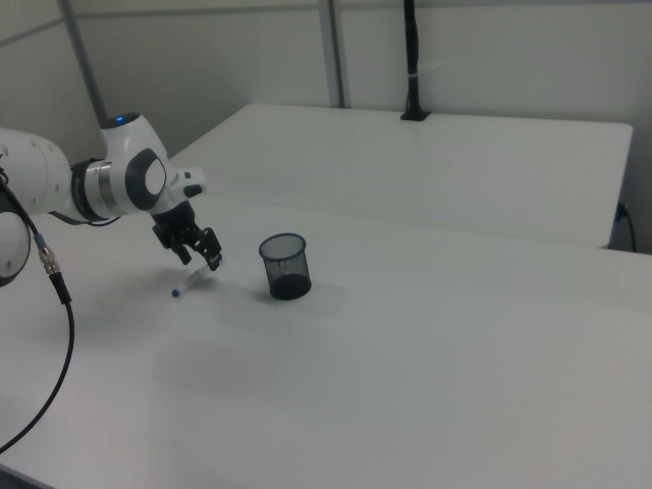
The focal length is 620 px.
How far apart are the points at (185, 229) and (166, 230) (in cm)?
3.7
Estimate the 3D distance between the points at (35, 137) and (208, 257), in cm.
48.0
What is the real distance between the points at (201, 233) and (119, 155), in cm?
23.4
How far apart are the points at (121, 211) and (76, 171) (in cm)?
9.9
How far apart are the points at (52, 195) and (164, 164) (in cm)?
32.7
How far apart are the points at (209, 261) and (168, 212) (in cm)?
13.8
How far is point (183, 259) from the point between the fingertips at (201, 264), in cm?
4.0
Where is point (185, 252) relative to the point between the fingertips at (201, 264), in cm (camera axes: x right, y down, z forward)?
-3.4, -2.5, 1.0
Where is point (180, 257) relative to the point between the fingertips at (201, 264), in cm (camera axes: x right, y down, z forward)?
-4.2, -1.5, 0.0
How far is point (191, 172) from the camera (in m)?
1.15
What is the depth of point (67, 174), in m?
0.81
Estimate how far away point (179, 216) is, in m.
1.16
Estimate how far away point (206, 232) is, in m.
1.18
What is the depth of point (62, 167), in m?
0.80
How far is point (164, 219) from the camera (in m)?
1.15
